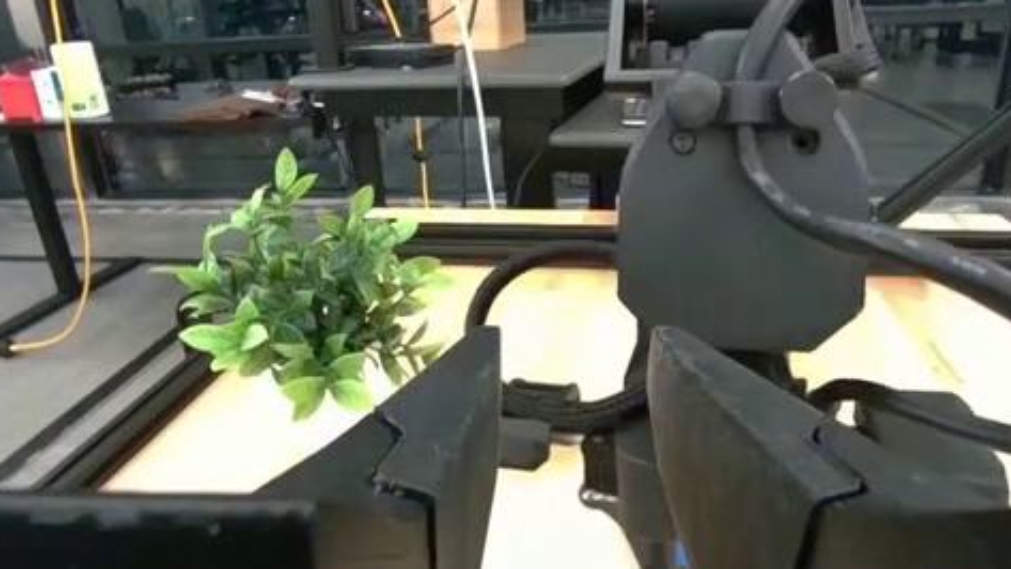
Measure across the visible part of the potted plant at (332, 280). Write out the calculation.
Actual size: about 12.1 cm
Opposite edges: (242, 373), (392, 220)
Size in the image = sqrt((392 - 242)^2 + (373 - 220)^2) = 214 px
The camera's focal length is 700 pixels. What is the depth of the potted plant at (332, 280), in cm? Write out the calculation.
Depth = focal length * actual size / size in the image = 700 * 12.1 / 214 = 39.6 cm
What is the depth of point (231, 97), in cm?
230.9
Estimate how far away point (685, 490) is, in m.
0.09
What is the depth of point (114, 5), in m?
3.52
